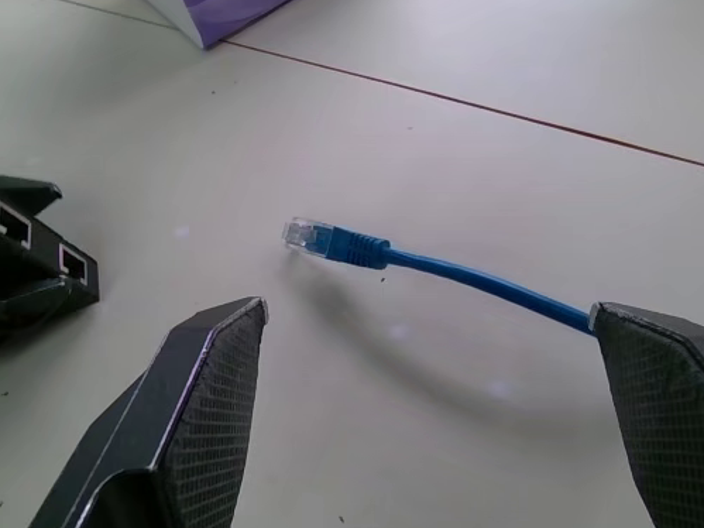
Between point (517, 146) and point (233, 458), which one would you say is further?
point (517, 146)

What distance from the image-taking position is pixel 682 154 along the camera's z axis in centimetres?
19.5

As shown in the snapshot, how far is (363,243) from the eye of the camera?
178mm

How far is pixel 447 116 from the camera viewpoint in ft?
0.740

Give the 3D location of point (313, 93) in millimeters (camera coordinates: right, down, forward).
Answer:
(-17, -76, 252)

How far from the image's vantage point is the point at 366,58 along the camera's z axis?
0.262m

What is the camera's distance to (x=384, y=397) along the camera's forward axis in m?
0.158

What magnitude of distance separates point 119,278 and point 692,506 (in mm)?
186

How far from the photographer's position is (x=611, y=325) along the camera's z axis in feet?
0.312

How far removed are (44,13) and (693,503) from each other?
1.342ft

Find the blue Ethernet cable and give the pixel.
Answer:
[459,271]

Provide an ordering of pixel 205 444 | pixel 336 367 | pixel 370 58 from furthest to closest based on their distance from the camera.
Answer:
pixel 370 58
pixel 336 367
pixel 205 444

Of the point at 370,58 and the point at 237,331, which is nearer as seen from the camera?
the point at 237,331

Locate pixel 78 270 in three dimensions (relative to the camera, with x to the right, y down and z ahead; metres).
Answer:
(-0.099, 0.002, 0.199)

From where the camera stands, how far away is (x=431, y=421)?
5.94 inches

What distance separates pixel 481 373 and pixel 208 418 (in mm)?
104

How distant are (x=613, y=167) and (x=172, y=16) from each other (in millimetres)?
236

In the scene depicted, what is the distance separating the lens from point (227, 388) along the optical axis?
78mm
